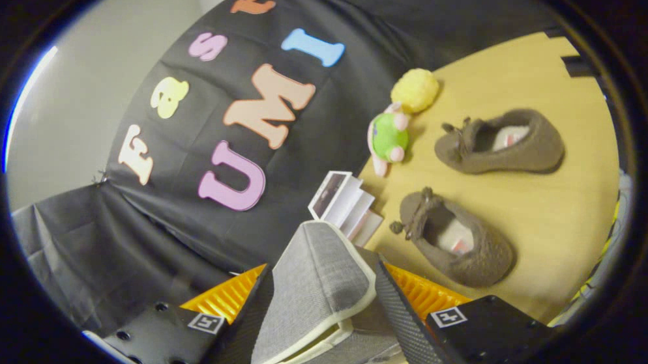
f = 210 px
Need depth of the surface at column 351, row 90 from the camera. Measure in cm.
Close to 90.2 centimetres.
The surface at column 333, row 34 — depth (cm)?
I'd estimate 83.5 centimetres.
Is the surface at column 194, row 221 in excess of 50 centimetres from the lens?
yes
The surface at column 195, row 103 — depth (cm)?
About 88.4 centimetres from the camera.
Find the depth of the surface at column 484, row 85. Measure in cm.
It's roughly 33.9 centimetres from the lens.
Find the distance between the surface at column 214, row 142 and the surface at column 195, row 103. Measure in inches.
About 10.8 inches.
